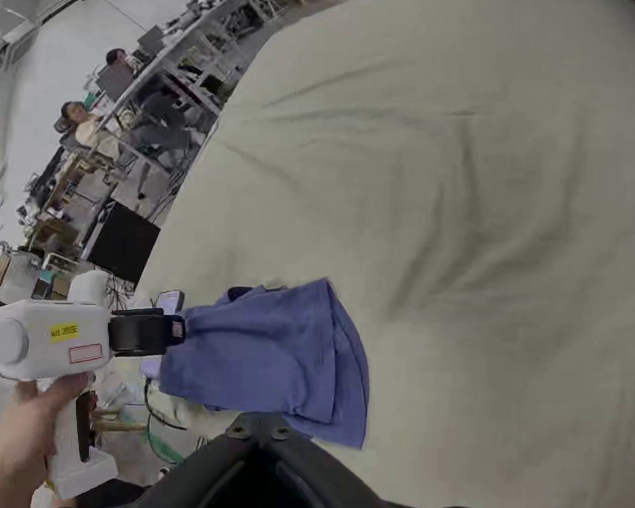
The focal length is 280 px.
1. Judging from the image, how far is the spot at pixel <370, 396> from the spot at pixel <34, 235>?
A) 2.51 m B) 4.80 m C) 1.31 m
B
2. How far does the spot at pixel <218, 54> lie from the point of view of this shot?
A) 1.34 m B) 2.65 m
A
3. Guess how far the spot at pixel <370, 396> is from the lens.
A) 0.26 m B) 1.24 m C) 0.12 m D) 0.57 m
A
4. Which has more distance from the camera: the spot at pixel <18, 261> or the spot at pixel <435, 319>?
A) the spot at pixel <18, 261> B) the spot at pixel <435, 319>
A
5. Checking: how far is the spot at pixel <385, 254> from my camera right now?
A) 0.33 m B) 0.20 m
A
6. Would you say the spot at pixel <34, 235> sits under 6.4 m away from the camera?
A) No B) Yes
B
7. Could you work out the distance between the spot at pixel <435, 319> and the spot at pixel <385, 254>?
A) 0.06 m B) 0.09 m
B
